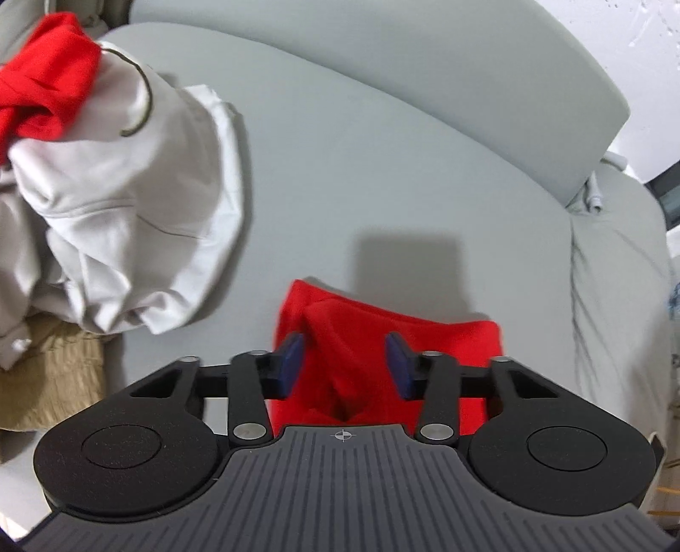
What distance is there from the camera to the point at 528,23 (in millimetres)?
298

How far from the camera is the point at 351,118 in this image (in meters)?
0.328

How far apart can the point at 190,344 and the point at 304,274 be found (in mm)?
96

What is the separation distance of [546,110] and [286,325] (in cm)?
48.8

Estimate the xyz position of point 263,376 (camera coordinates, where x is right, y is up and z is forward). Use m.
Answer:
(-0.029, -0.037, 0.101)

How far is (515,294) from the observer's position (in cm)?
31.7

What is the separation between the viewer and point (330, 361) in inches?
6.84

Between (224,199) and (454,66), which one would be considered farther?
(454,66)

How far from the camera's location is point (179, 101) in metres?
0.178

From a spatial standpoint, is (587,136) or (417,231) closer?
(417,231)

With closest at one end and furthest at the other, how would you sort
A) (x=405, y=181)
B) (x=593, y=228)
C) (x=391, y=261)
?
(x=391, y=261) → (x=405, y=181) → (x=593, y=228)

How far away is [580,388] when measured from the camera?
0.323 m

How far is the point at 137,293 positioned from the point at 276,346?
91 mm

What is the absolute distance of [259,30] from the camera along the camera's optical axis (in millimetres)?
341

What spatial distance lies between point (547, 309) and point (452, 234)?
0.550 feet

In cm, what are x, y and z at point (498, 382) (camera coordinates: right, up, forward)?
(4.4, -3.4, 8.1)

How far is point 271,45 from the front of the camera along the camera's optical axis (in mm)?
354

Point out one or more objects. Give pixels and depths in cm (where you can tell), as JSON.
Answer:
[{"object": "red cloth", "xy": [352, 339]}, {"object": "white garment", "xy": [127, 191], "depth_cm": 13.2}, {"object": "beige knit", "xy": [51, 373]}]
